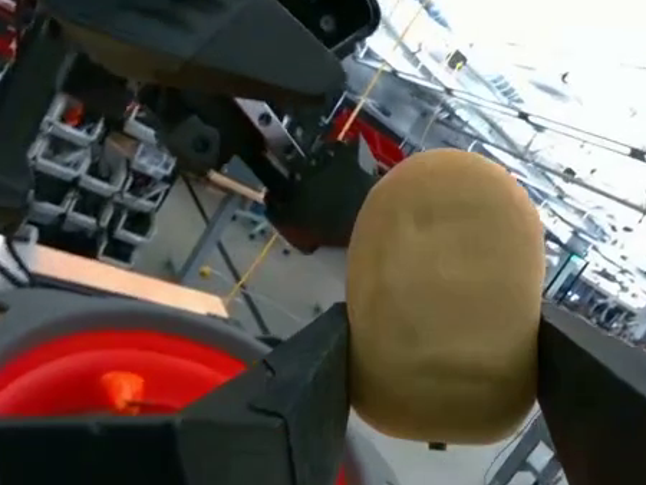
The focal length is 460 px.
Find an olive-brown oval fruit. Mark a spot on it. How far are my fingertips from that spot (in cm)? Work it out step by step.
Where the fingertips would meet: at (437, 319), depth ~ 10.9 cm
Olive-brown oval fruit: at (447, 299), depth ~ 9.0 cm
Ahead = object depth - fingertip depth = 9.0 - 10.9 = -1.9 cm
Right of the fingertips ~ 0.0 cm
Down from the fingertips ~ -0.7 cm
Distance = sqrt(ahead**2 + right**2 + down**2) = sqrt((-1.9)**2 + 0.0**2 + (-0.7)**2) = 2.0 cm
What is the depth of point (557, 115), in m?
4.81
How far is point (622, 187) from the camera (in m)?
4.45
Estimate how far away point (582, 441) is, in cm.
7.8
